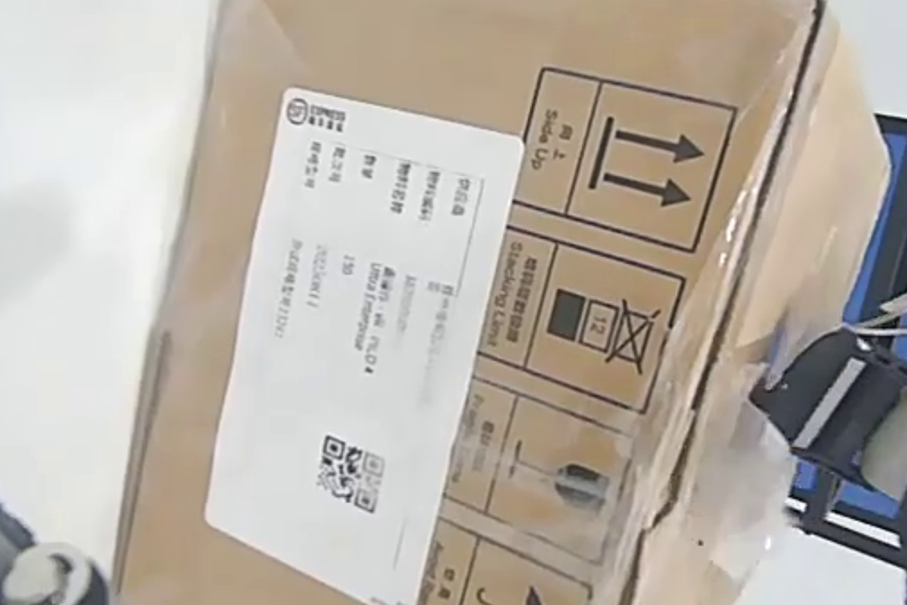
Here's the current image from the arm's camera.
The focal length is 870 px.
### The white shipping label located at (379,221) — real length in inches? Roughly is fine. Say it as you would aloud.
five inches

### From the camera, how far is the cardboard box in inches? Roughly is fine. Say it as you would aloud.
eight inches

